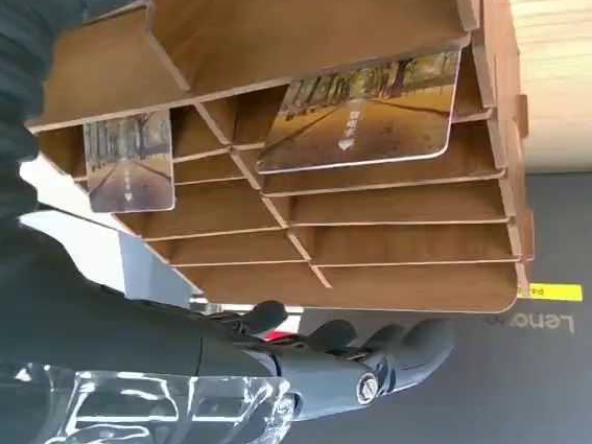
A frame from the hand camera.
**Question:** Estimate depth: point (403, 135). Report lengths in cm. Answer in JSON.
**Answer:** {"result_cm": 10.8}

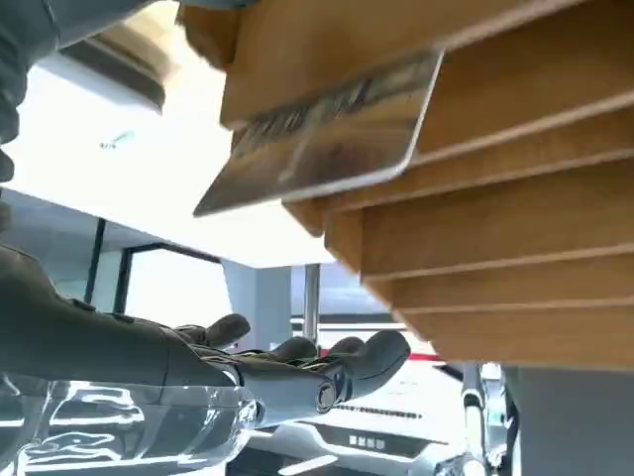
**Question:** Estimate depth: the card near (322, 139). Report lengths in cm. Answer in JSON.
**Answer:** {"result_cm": 8.8}

